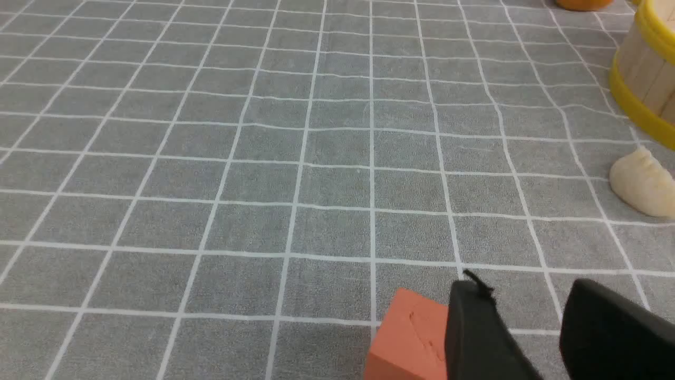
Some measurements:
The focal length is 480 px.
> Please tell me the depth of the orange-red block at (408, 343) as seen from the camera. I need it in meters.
0.19 meters.
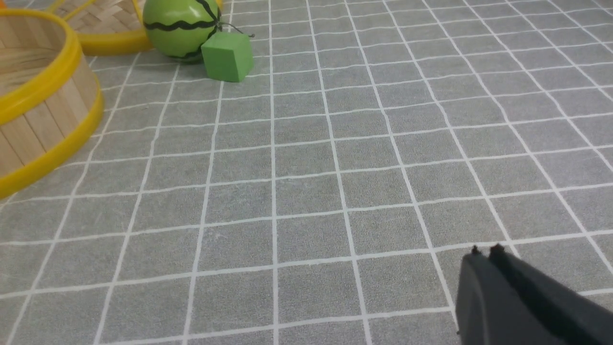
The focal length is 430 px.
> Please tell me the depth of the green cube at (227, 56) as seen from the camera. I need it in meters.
0.41 meters.
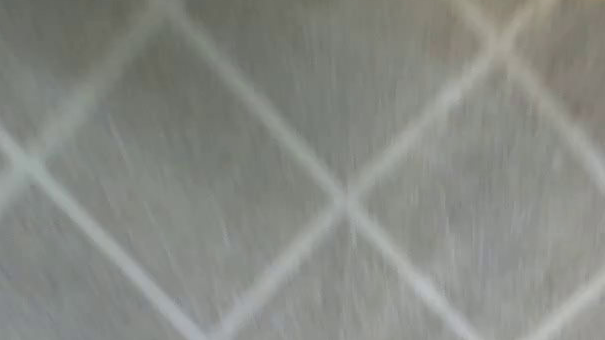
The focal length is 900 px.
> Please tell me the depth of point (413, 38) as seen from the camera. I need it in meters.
0.17 meters.
